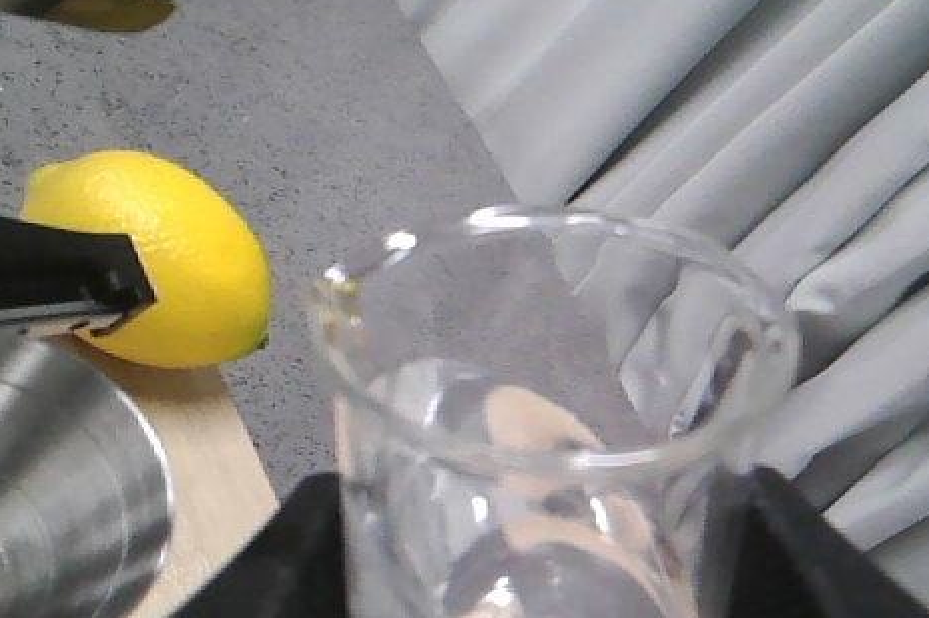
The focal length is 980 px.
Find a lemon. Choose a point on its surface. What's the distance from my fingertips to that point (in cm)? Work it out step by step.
Where the fingertips would meet: at (554, 542), depth ~ 11.7 cm
Lemon: at (205, 261), depth ~ 32.1 cm
Ahead = object depth - fingertip depth = 32.1 - 11.7 = 20.4 cm
Right of the fingertips ~ -11.2 cm
Down from the fingertips ~ -3.6 cm
Total distance = sqrt(ahead**2 + right**2 + down**2) = sqrt(20.4**2 + (-11.2)**2 + (-3.6)**2) = 23.5 cm
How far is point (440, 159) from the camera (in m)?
0.66
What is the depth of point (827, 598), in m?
0.09
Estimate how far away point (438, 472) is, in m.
0.09
